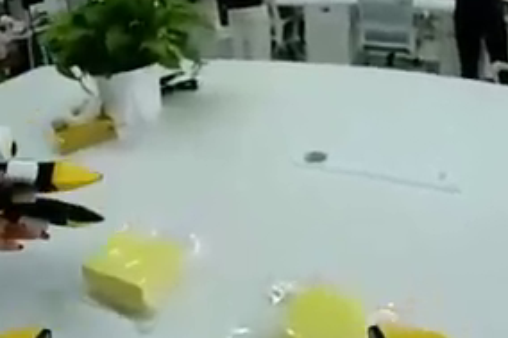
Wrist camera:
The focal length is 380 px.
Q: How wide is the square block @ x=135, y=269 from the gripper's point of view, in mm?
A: 92mm
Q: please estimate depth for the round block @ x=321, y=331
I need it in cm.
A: 28.2cm
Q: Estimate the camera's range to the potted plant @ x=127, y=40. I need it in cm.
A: 72.4cm
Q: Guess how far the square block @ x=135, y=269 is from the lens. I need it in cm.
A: 37.8cm
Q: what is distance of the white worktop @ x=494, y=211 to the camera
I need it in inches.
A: 16.1in
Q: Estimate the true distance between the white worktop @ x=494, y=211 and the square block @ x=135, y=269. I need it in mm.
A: 472mm
